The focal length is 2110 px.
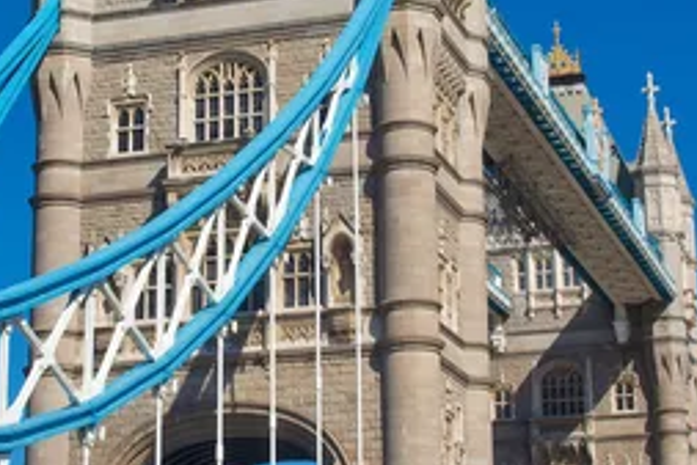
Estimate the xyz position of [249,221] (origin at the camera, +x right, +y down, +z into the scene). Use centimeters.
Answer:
(-184, -20, 3913)

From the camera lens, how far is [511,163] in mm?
62831

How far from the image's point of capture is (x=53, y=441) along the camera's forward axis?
1734 inches

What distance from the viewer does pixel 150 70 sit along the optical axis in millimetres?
46131

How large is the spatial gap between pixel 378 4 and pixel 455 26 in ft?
15.1

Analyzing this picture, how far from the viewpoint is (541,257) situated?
255 feet

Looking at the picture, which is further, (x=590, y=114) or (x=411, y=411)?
(x=590, y=114)

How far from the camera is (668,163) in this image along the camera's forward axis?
77155mm

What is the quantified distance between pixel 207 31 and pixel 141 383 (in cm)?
1419

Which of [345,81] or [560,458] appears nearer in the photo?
[345,81]

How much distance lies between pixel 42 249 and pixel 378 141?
25.2ft

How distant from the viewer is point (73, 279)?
31.6 meters

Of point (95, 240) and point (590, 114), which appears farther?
point (590, 114)

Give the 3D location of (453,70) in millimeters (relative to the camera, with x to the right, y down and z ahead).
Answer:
(2370, -3678, 47665)

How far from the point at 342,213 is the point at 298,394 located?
3.90 metres

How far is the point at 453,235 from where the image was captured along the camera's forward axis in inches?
1837

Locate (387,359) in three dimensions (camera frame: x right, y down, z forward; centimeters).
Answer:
(77, 254, 4265)

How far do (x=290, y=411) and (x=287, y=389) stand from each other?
0.48m

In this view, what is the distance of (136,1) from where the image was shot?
153ft

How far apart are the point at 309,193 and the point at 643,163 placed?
1515 inches

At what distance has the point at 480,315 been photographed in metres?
46.9
